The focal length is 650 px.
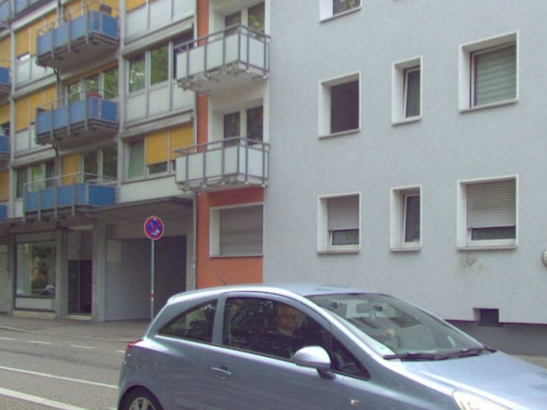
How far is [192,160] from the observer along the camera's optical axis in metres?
17.4

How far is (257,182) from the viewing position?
16.9 metres

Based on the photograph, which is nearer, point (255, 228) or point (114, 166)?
point (255, 228)

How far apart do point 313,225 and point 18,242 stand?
15894 mm

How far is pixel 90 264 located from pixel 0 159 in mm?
7991

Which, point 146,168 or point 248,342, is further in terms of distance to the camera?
point 146,168

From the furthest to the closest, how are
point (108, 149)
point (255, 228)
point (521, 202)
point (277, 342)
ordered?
point (108, 149)
point (255, 228)
point (521, 202)
point (277, 342)

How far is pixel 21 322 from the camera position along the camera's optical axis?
23047mm

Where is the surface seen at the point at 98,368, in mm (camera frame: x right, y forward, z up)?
(-2879, 10722, -2643)

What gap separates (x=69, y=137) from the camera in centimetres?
2360

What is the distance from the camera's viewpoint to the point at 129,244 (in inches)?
939

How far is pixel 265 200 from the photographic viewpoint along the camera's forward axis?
1692cm

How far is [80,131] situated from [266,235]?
9.22m

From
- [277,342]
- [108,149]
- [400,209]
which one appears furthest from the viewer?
[108,149]

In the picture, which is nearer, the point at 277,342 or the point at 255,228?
the point at 277,342

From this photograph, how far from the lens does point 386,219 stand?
14229mm

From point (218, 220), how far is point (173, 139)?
3.30 metres

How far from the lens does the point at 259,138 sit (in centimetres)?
1816

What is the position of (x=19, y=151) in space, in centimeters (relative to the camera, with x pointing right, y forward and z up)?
(-1035, 2767, 204)

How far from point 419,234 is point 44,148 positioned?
56.5 feet

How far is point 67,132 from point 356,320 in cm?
2005

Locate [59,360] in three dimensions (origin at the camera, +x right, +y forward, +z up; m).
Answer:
(-4.00, 12.24, -2.85)

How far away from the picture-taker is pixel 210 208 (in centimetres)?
1850
